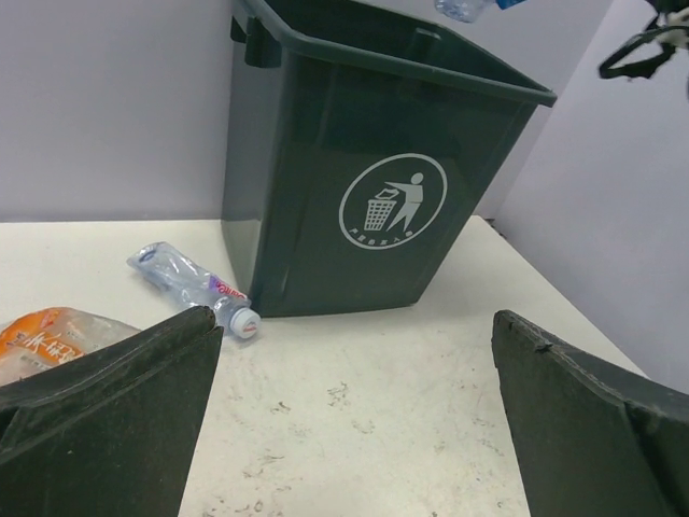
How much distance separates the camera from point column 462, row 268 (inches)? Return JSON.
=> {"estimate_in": 32.2}
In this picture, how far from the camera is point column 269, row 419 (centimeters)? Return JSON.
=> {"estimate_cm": 48.4}
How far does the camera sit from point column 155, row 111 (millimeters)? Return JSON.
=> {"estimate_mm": 603}
